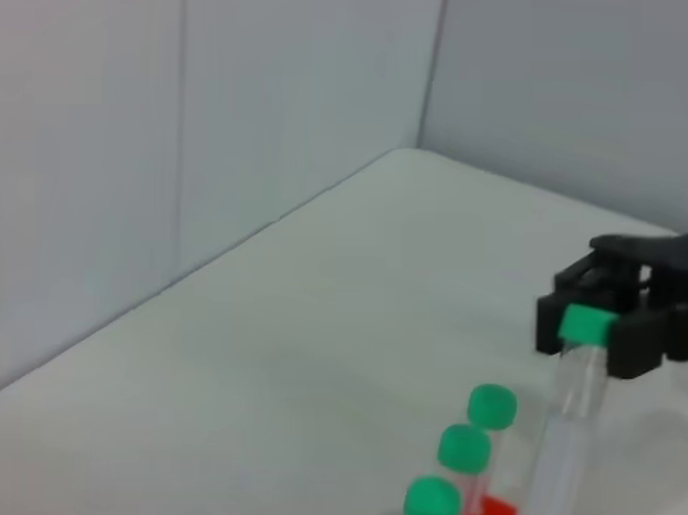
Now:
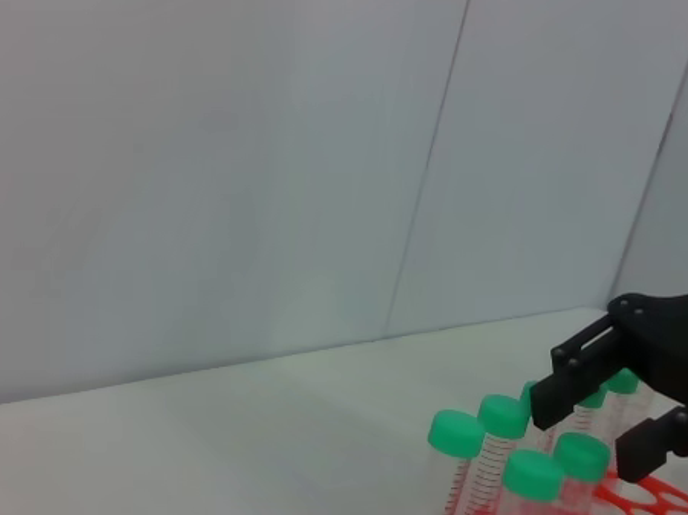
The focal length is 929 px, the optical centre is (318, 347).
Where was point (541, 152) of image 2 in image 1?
[325, 7]
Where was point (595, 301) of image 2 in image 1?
[403, 143]
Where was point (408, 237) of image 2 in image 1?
[185, 166]
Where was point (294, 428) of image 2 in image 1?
[92, 496]
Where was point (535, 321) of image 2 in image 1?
[348, 192]
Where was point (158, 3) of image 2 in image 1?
out of view
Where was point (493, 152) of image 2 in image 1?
[267, 30]
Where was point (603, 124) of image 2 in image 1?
out of view
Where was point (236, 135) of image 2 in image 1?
out of view
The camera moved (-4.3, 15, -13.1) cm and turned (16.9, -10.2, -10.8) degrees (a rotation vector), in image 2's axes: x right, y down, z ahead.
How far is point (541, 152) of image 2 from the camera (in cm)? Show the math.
Same point in image 1: (325, 7)
Lens distortion: small
With the camera's turn undone = (325, 7) rotated by (-16.9, 10.2, 10.8) degrees = (524, 312)
Shift in y = 312 − 152 = 160 px
Pixels from centre = 312 − 347 = -35 px
Depth = (focal length × move down − pixels from centre × move ahead) / shift = (929 × 15 − (-35) × (-13.1)) / 160 = (13935 − 458.5) / 160 = 13476.5 / 160 = 84.2 cm
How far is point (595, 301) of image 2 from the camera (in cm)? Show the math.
Same point in image 1: (403, 143)
Lens distortion: small
With the camera's turn undone = (403, 143) rotated by (-16.9, 10.2, 10.8) degrees = (583, 453)
Shift in y = 453 − 301 = 152 px
Pixels from centre = 453 − 347 = 106 px
Depth = (focal length × move down − pixels from centre × move ahead) / shift = (929 × 15 − 106 × (-13.1)) / 152 = (13935 − (-1388.6)) / 152 = 15323.6 / 152 = 100.8 cm
